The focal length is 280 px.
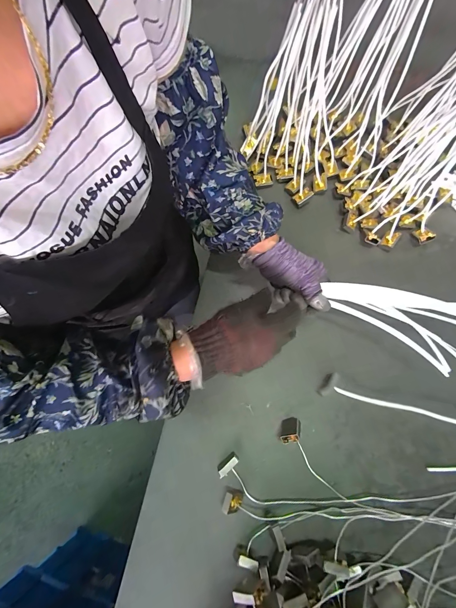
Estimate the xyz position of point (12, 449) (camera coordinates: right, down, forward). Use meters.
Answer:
(-0.780, 0.529, 0.977)

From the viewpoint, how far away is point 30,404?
0.820 ft

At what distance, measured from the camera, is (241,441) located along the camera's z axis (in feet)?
1.382

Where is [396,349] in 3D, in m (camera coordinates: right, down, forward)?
(0.272, 0.075, 0.446)

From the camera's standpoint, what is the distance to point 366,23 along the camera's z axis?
0.420 meters

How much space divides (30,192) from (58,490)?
3.855ft

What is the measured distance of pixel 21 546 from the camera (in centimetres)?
88.8

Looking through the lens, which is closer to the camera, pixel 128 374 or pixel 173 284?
pixel 128 374

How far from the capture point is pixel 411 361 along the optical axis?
17.30 inches

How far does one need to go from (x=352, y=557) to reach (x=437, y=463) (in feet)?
0.602

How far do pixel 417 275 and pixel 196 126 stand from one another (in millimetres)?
452

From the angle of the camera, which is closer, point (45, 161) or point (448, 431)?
point (45, 161)

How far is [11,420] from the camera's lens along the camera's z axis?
0.243 meters

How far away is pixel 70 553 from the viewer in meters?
0.777

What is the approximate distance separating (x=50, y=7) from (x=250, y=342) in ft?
0.889

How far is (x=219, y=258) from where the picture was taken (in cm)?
50.3

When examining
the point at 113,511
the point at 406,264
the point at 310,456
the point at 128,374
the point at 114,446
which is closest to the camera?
the point at 128,374

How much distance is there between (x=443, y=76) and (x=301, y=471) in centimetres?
71.0

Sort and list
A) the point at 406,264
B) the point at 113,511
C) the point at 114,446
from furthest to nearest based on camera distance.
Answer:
the point at 114,446, the point at 113,511, the point at 406,264

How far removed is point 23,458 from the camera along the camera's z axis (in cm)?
97.9

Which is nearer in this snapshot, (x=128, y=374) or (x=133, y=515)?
(x=128, y=374)

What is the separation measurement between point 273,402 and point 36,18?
461mm

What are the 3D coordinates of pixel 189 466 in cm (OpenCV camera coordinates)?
(-5.8, 24.7, 40.8)
